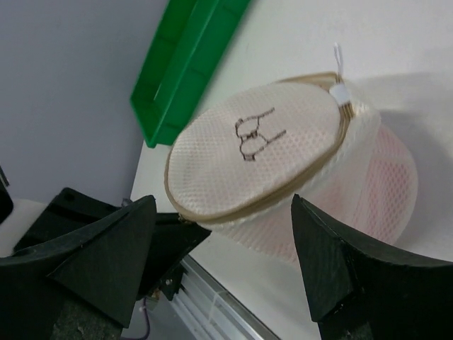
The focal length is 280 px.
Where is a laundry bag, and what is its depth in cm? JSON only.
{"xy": [306, 136], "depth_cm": 19.5}
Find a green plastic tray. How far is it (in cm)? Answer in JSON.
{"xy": [191, 54], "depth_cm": 50.1}
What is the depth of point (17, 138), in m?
0.648
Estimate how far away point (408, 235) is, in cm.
24.6
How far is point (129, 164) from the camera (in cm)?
81.5
